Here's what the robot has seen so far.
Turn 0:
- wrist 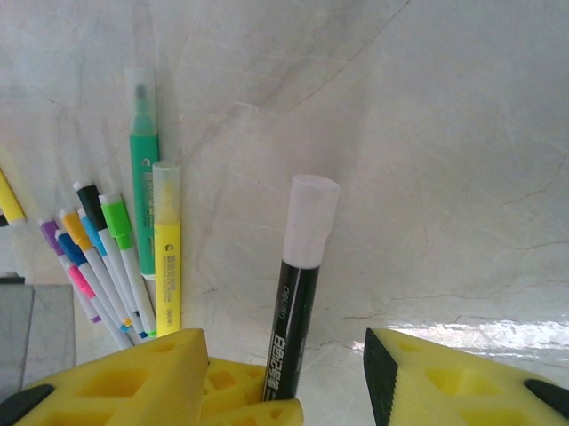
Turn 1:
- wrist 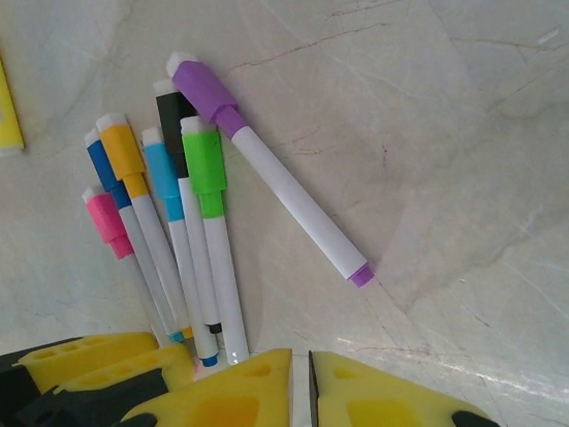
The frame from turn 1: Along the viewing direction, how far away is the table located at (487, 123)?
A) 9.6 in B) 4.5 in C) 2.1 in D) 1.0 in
B)
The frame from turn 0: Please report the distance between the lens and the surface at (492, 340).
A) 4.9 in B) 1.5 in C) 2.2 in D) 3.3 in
A)
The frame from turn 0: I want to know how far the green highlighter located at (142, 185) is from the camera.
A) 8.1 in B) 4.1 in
A)
